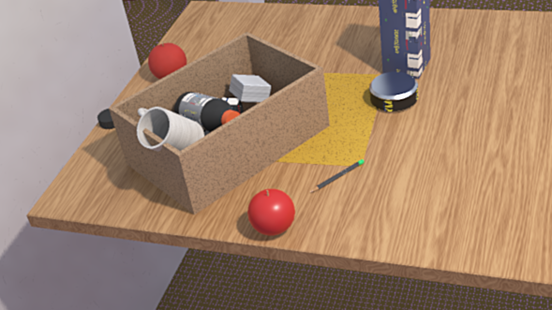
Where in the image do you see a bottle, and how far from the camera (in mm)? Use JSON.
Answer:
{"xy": [204, 110], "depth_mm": 1349}

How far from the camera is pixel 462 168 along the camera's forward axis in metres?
1.306

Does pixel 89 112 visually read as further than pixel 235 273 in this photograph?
No

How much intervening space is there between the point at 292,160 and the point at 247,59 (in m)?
0.243

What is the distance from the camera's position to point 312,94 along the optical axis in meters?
1.375

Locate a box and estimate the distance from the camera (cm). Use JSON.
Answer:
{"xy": [405, 18], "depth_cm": 144.7}

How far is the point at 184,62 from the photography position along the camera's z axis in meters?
1.603

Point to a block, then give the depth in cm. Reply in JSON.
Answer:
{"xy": [249, 88], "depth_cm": 143.3}

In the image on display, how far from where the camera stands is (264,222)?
3.946 ft

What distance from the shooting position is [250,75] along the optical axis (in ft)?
5.035

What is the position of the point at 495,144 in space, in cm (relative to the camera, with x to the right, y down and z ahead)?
(35.7, -1.7, 134.0)

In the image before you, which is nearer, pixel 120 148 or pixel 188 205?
pixel 188 205

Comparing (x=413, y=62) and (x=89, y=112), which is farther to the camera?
(x=89, y=112)

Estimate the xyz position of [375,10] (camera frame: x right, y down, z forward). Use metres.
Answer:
(0.209, -0.304, 1.737)

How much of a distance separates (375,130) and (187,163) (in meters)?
0.350

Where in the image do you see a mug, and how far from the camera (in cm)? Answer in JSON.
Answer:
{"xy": [159, 126], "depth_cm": 132.6}

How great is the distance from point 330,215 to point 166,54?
1.712 feet

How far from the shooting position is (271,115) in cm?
132.9

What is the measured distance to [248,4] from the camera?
183.6 cm

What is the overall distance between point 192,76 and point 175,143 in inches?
8.07

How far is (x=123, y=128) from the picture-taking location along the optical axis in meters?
1.355
